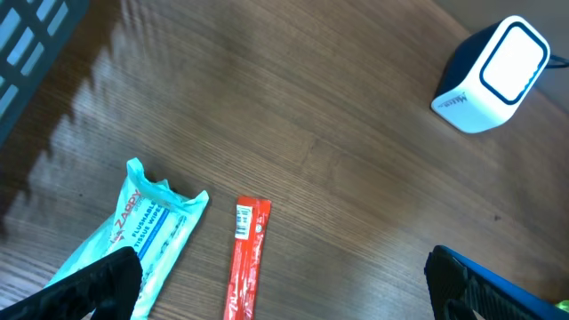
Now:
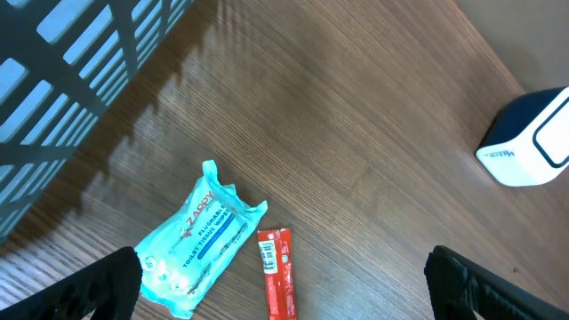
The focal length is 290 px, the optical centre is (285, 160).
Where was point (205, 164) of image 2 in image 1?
[130, 163]
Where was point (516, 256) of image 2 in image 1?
[496, 203]
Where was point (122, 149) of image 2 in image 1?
[41, 165]
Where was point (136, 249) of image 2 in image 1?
[66, 263]
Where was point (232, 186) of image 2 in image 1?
[164, 181]
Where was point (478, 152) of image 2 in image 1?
[433, 104]
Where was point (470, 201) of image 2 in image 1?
[435, 155]
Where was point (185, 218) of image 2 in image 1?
[114, 221]
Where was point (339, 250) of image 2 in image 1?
[299, 229]
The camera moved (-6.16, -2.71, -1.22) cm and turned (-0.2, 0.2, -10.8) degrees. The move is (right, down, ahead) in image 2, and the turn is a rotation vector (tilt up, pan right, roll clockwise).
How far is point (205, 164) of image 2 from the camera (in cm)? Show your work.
In image 1: (130, 163)
Lens distortion: small
Without the rotation = (130, 163) rotated by (0.2, -0.2, 10.8) degrees = (131, 133)
Parallax in x = 131 - 205 = -74 px
Pixels from centre = 131 - 285 = -154 px
Depth = (focal length · move right - pixels from centre · move ahead) / parallax = (290 · (-6.16) - (-154) · (-1.22)) / (-74) = (-1786.4 - 187.88) / (-74) = -1974.28 / (-74) = 26.7 cm
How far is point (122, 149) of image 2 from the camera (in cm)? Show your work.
In image 1: (41, 165)
Lens distortion: small
Without the rotation = (41, 165) rotated by (0.2, -0.2, 10.8) degrees = (43, 118)
Parallax in x = 43 - 122 = -79 px
Pixels from centre = 43 - 285 = -242 px
Depth = (focal length · move right - pixels from centre · move ahead) / parallax = (290 · (-6.16) - (-242) · (-1.22)) / (-79) = (-1786.4 - 295.24) / (-79) = -2081.64 / (-79) = 26.3 cm
